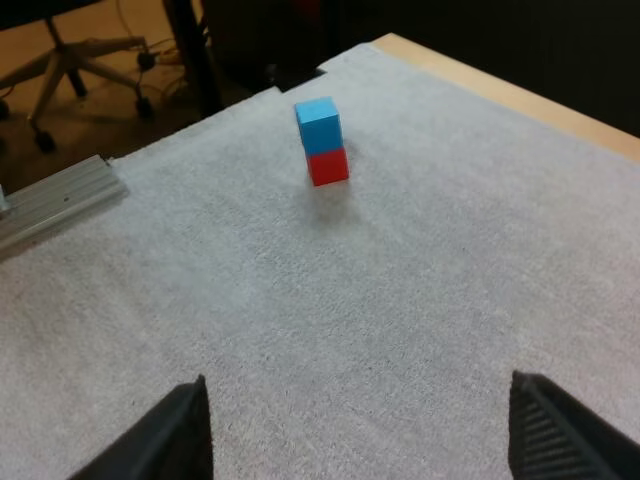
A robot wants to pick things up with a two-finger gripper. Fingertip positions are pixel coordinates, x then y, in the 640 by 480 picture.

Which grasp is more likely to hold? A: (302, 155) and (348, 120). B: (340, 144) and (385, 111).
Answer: A

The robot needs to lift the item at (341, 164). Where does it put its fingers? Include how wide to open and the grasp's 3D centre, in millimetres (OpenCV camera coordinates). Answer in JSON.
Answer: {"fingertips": [[290, 140], [347, 128]], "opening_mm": 60, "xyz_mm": [-8, -118, 625]}

